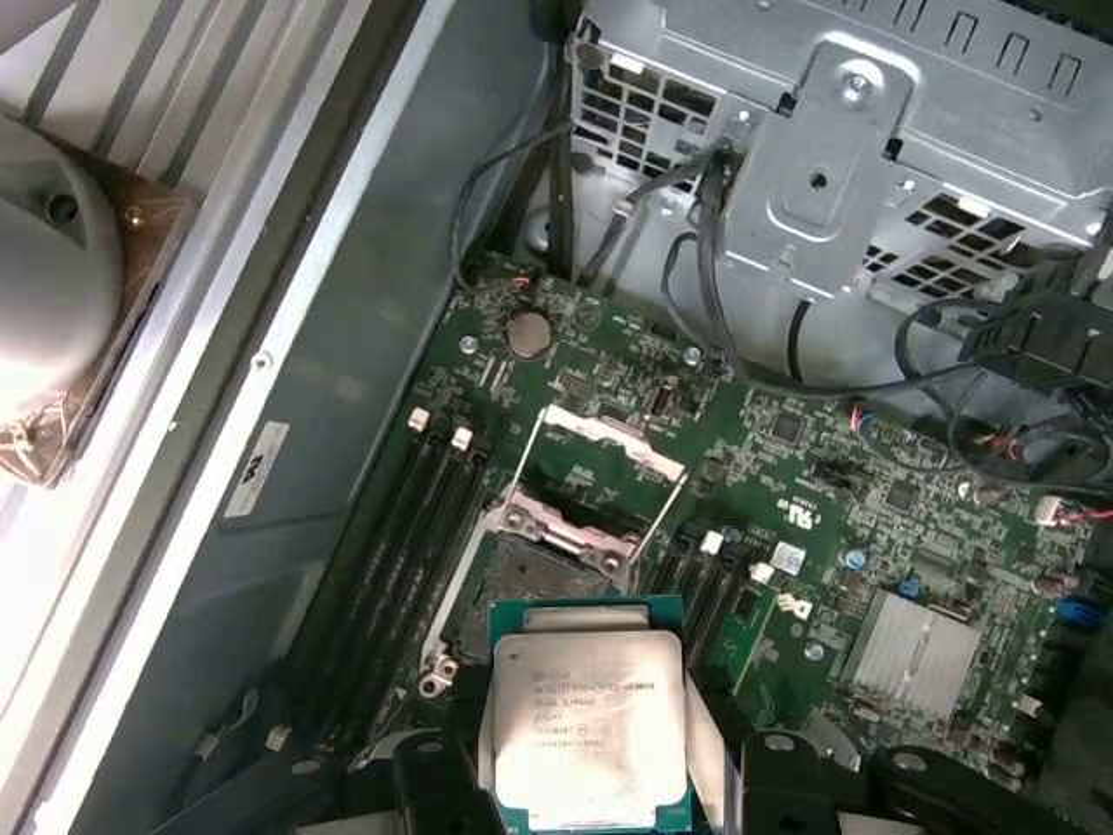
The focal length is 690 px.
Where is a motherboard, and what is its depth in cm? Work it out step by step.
Pixel: (569, 453)
Edges: (368, 480), (1038, 759)
Apparent size = √((1038 − 368)² + (759 − 480)²) = 726 px
Actual size ≈ 31.6 cm
Depth = focal length × actual size ÷ apparent size = 690 × 31.6 ÷ 726 = 30.0 cm
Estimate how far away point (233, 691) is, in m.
0.270
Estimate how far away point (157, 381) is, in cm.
33.9
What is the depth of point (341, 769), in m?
0.105
